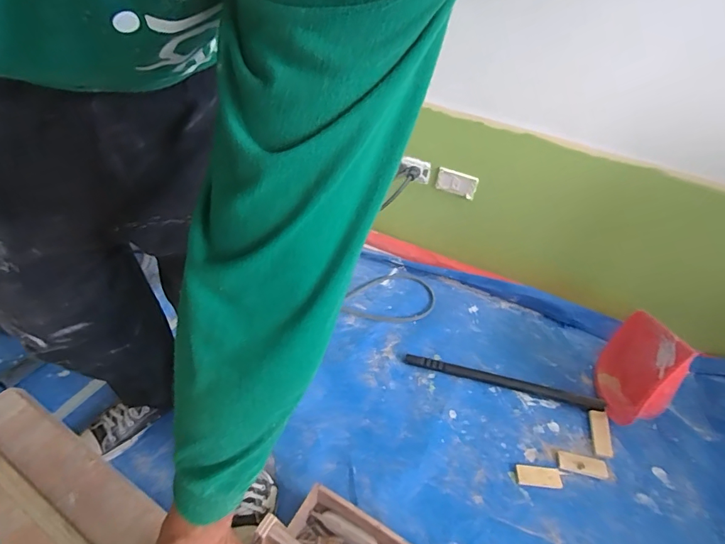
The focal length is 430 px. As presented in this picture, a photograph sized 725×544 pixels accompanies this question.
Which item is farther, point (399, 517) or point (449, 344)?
point (449, 344)

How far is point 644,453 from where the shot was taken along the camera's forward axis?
101.8 cm

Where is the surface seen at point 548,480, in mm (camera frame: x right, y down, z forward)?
(402, 452, 925)

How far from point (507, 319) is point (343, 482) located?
2.293 feet

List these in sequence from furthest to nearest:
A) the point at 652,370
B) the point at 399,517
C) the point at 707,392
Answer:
the point at 707,392 > the point at 652,370 > the point at 399,517

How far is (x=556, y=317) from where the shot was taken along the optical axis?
1310mm

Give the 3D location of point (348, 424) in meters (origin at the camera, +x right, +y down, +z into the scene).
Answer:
(-0.034, 0.365, 1.023)

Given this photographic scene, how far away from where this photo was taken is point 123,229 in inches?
20.15

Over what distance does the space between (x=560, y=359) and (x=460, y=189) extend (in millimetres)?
567

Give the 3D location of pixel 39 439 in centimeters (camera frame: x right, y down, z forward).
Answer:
(-43.2, 22.4, 57.2)

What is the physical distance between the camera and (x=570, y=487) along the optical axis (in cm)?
94.1

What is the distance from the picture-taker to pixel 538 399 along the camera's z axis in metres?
1.092

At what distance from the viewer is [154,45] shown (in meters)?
0.245

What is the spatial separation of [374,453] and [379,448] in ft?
0.055

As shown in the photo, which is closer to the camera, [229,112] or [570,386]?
[229,112]

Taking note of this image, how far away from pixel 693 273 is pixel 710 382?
29.9 centimetres

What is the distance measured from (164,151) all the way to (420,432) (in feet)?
2.702

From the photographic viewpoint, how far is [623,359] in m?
1.089

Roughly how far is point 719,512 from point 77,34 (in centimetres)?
129.9

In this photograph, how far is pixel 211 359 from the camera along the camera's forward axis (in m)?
0.279

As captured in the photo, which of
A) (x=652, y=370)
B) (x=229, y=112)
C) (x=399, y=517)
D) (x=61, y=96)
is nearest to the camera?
(x=229, y=112)

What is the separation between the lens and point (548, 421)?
3.448 feet

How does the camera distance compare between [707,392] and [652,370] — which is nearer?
[652,370]
